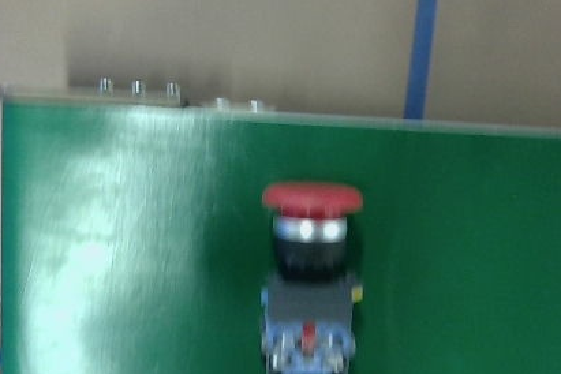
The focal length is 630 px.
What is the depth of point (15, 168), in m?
0.271
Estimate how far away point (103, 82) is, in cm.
32.7
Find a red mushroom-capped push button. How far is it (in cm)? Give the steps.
Position in the image: (320, 201)
Endpoints: (262, 200), (362, 200)
Apparent size = 362 − 262 = 100 px
Actual size ≈ 4.2 cm
Depth = focal length × actual size / apparent size = 630 × 4.2 / 100 = 26.5 cm
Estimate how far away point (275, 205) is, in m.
0.269
